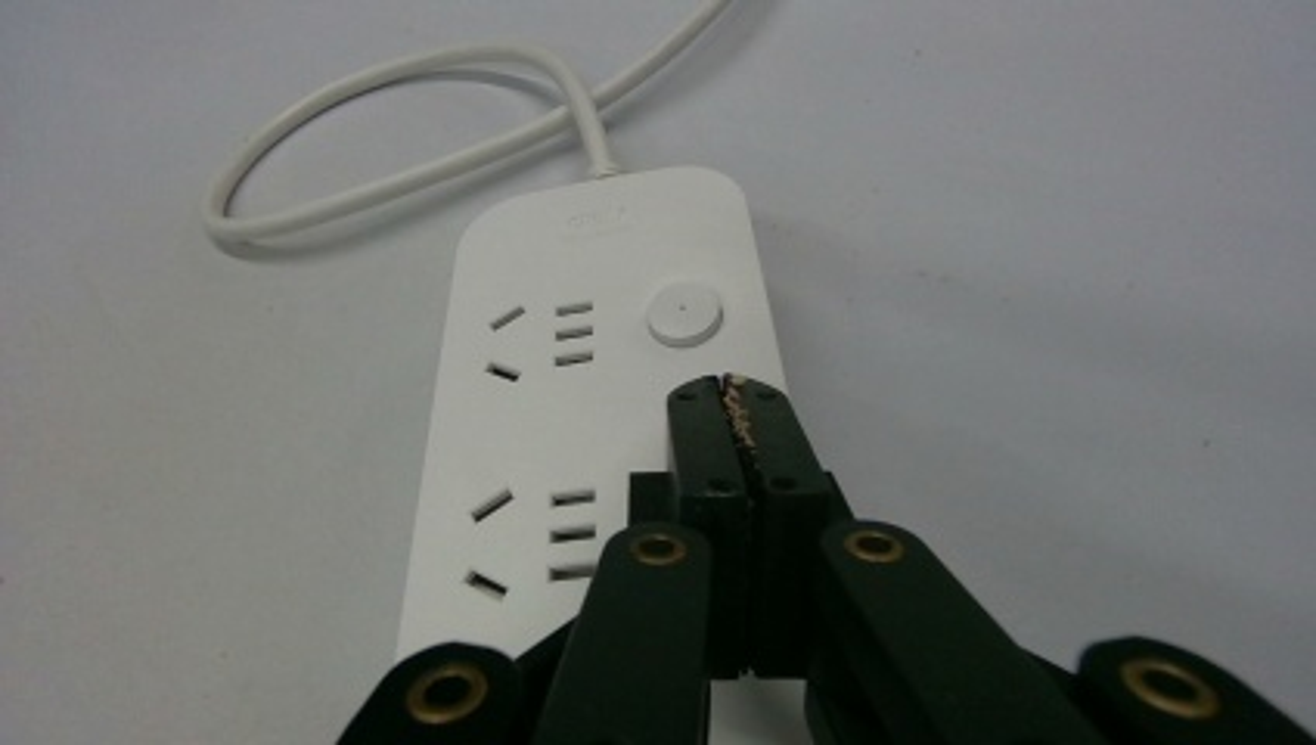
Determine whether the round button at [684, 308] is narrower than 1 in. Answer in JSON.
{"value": true}
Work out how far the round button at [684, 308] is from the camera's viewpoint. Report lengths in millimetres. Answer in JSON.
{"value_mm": 130}
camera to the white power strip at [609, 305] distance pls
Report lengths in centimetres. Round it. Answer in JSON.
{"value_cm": 14}
